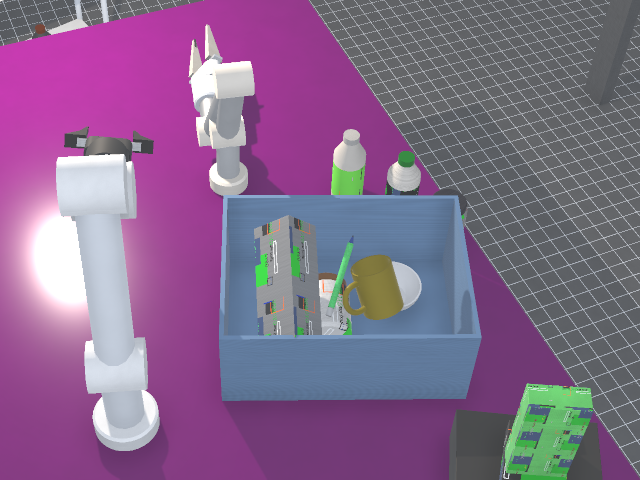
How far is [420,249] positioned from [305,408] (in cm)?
37.7

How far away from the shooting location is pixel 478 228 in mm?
2910

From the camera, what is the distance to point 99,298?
147.3 centimetres

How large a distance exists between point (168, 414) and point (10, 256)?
0.449 m

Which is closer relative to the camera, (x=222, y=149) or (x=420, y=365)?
(x=420, y=365)

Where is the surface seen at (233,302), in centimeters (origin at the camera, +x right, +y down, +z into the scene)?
(-15.1, 10.9, 187.4)

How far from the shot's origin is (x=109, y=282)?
1.459 metres

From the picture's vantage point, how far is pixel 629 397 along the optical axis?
8.431 ft

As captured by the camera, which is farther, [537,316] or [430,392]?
[537,316]

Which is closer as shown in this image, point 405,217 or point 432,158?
point 405,217

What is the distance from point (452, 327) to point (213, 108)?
1.850 feet

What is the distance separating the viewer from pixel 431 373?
1707mm

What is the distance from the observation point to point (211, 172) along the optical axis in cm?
203.6

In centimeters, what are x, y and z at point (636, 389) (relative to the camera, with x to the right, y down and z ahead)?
(76.3, 36.0, 258.6)

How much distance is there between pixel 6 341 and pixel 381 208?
2.207ft

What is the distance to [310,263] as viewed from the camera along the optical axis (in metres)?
1.707

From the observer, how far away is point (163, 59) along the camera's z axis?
230.3 centimetres
